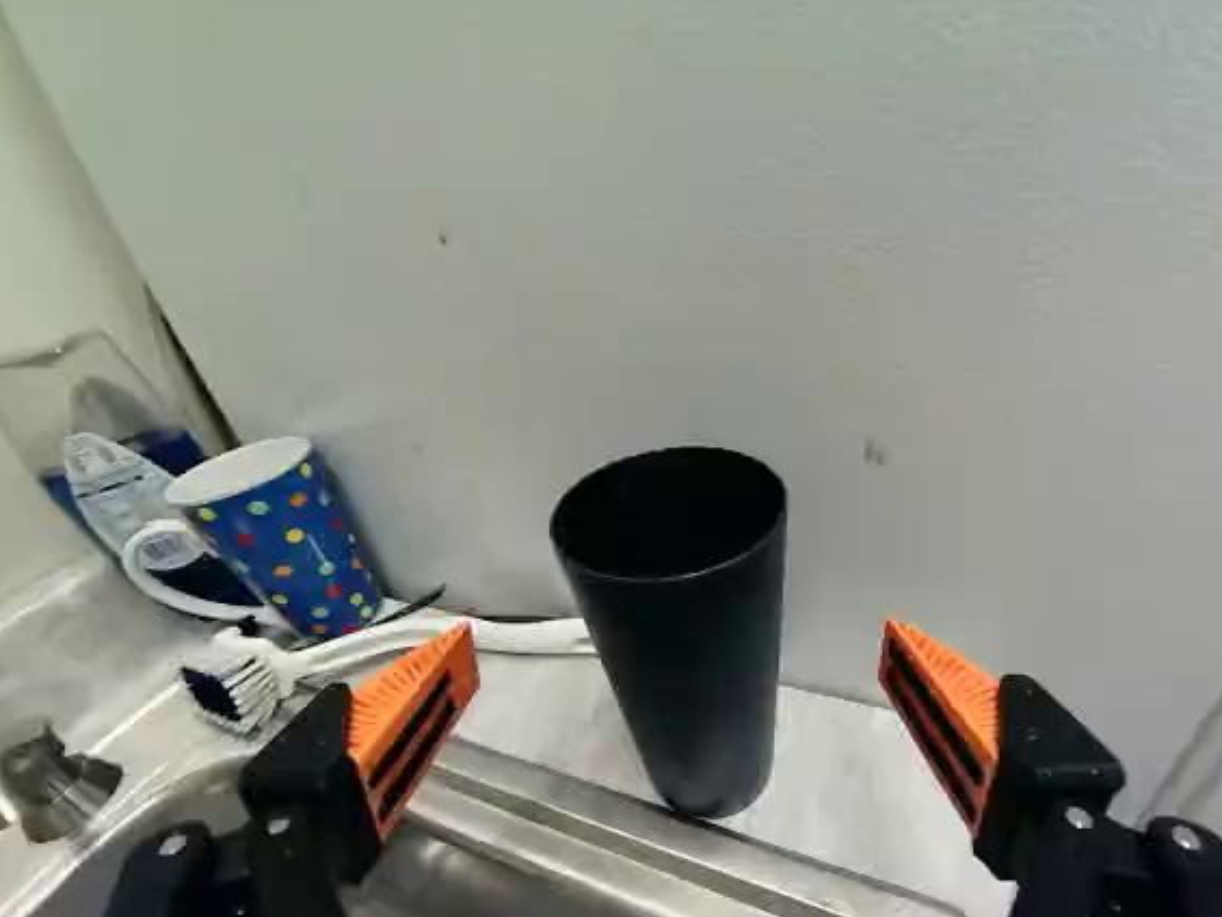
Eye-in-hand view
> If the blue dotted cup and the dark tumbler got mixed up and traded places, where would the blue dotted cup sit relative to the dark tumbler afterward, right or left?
Right.
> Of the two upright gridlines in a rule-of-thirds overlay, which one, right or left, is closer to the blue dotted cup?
Left.
